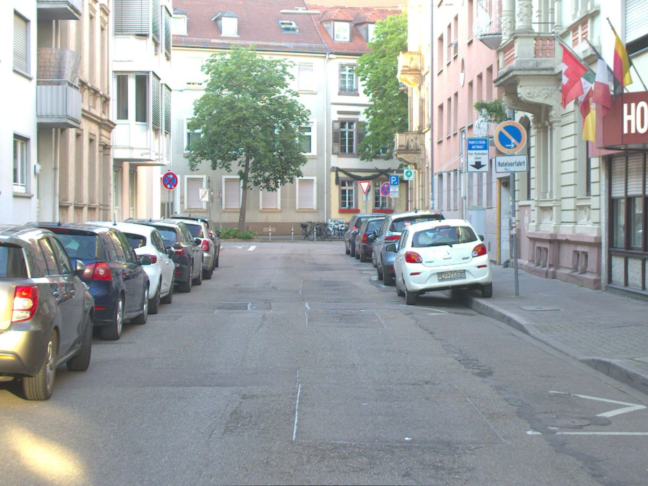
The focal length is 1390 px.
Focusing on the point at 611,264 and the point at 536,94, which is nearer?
the point at 611,264

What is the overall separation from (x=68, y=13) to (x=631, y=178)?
1536 cm

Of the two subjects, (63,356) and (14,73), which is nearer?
(63,356)

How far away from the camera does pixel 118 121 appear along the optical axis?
4291 cm

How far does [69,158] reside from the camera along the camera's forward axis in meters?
35.0

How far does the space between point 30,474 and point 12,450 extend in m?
1.02

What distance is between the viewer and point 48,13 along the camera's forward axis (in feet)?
107

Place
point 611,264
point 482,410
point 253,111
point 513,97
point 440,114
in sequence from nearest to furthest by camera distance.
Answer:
point 482,410, point 611,264, point 513,97, point 440,114, point 253,111

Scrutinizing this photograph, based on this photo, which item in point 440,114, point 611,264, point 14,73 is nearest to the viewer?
point 611,264

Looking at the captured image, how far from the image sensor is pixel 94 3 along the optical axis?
114 ft

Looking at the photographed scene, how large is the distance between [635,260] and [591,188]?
161 inches

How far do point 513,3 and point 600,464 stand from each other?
31612 millimetres

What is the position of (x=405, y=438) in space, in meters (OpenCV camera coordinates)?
(0.58, 1.38, 9.87)

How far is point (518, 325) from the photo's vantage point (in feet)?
67.2

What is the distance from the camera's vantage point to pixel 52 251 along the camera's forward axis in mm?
12471

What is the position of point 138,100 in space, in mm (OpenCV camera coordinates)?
(-6553, -4997, 48922)

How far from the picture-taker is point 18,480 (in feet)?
26.7

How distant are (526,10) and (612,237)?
27.0ft

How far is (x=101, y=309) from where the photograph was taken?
14629mm

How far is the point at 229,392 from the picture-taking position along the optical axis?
12.4 metres

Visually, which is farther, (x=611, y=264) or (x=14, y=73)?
(x=14, y=73)

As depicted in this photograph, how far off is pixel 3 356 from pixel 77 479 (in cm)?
316

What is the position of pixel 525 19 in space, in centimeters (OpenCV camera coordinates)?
(475, -524, 3273)
